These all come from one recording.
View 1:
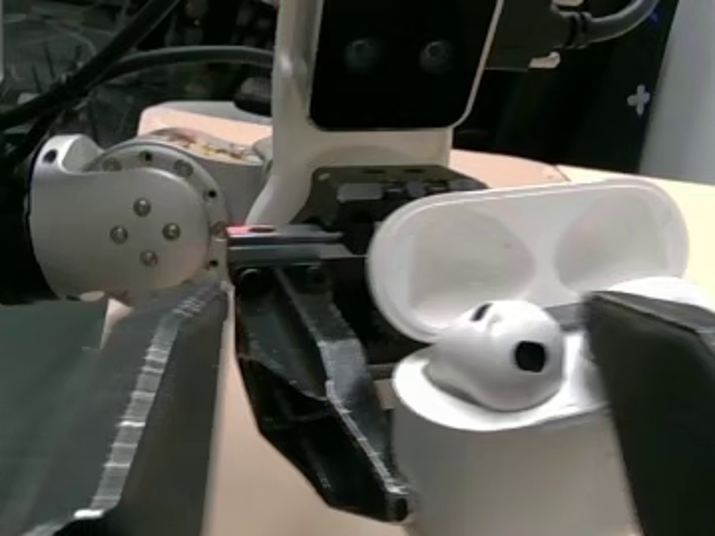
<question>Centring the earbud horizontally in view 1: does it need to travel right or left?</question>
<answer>left</answer>
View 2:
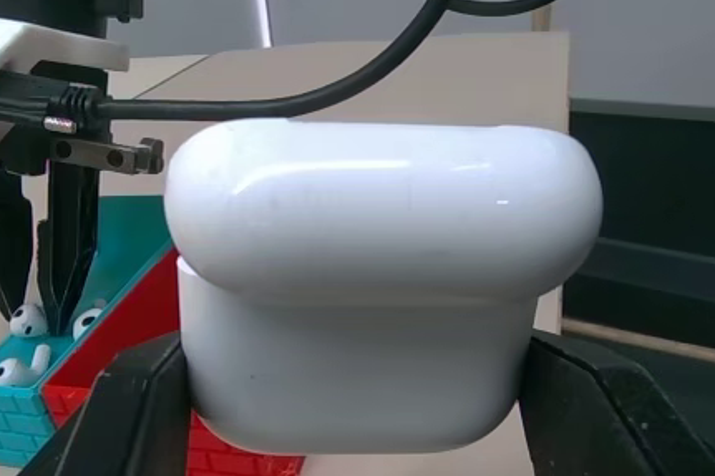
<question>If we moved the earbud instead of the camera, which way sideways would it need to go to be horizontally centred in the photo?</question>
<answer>right</answer>
